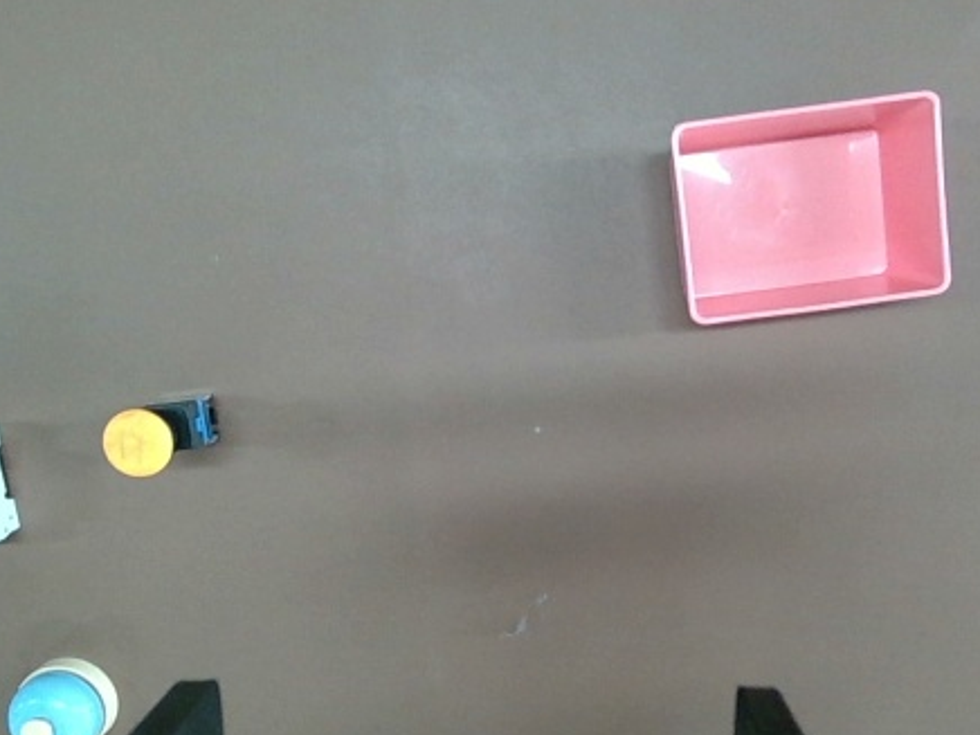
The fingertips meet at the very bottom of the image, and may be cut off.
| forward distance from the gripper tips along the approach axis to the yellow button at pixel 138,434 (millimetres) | 322 |
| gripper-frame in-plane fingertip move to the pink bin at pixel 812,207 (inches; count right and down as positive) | +7, -5 |
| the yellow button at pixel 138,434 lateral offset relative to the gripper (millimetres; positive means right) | -213 |
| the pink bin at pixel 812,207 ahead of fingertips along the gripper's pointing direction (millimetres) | 389 |
